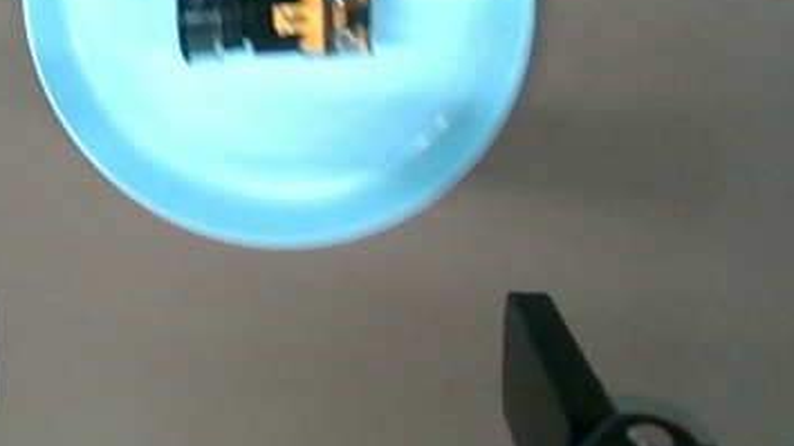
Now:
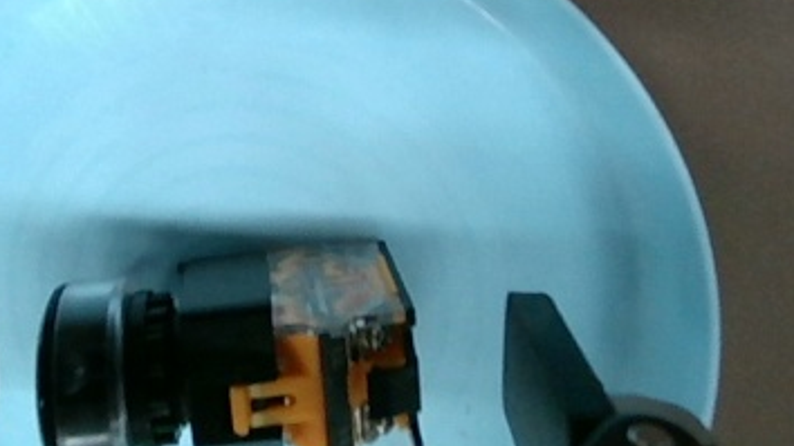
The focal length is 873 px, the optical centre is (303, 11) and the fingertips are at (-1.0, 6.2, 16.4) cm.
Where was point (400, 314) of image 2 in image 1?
out of view
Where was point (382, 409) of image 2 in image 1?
[352, 25]
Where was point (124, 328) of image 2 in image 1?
out of view
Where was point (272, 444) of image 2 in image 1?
[293, 47]
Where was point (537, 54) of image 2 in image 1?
out of view
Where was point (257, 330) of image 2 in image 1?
out of view
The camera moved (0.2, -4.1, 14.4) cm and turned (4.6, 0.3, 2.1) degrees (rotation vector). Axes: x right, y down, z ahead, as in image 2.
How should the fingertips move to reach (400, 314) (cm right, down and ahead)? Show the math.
Match in image 1: out of view, so can't triangulate
Depth by eye: about 15.5 cm
Right of the camera = (x - centre x) * depth / focal length = (400 - 303) * 15.5 / 873 = 1.7 cm
Down from the camera = (y - centre y) * depth / focal length = (314 - 11) * 15.5 / 873 = 5.4 cm
From the fingertips = (right, down, depth) - fingertips = (1.7, 5.4, 15.5) - (-1.0, 6.2, 16.4) = (2.7, -0.8, -0.9) cm
Is that point where the fingertips would close? maybe
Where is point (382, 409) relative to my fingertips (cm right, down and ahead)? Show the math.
Match in image 1: (352, 25)
Lens distortion: small
Corrected for the turn = (352, 25) rotated by (-4.6, -0.3, -2.1) degrees = (349, 94)
Shift in y = 94 - 409 = -315 px
Pixels from centre = 94 - 11 = 83 px
Depth = (focal length * move down - pixels from centre * move ahead) / shift = (873 * (-4.1) - 83 * 14.4) / (-315) = (-3579.3 - 1195.2) / (-315) = -4774.5 / (-315) = 15.2 cm
Right of the camera = (x - centre x) * depth / focal length = (382 - 303) * 15.2 / 873 = 1.4 cm
Down from the camera = (y - centre y) * depth / focal length = (409 - 11) * 15.2 / 873 = 6.9 cm
From the fingertips = (right, down, depth) - fingertips = (1.4, 6.9, 15.2) - (-1.0, 6.2, 16.4) = (2.4, 0.7, -1.2) cm
Is that point where the fingertips would close? maybe
